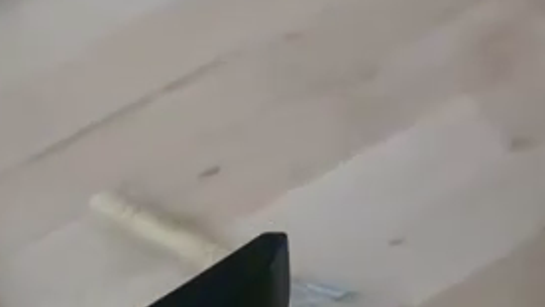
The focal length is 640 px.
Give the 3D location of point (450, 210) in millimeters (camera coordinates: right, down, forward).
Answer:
(105, 34, 366)

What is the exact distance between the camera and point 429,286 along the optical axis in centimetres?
35.9

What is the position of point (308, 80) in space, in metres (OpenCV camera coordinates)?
(0.023, -0.045, 0.393)

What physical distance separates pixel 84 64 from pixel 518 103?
26.6 cm

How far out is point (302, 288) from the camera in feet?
1.210

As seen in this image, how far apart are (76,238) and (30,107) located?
85 millimetres

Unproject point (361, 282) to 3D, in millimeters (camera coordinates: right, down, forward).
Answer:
(52, 73, 365)

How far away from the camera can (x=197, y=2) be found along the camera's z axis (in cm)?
41.2

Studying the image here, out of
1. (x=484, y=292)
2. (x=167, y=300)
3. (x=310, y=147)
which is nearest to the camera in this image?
(x=167, y=300)

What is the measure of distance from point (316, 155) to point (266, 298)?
292 mm

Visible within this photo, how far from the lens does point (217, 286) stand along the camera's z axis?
0.086 m

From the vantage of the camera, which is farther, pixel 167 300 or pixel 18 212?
pixel 18 212

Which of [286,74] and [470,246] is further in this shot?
[286,74]

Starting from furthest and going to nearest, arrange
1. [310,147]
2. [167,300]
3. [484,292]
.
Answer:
[310,147]
[484,292]
[167,300]

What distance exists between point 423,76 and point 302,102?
0.247 ft

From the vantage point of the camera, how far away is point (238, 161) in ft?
1.275

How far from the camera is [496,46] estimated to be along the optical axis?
1.250 feet

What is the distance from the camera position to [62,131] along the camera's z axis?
1.334ft

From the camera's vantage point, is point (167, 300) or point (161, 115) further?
point (161, 115)

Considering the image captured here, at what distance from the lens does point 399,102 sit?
1.255ft

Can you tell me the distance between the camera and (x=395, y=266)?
0.364 m

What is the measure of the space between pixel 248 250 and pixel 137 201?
301mm

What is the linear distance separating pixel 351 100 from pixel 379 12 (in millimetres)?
59
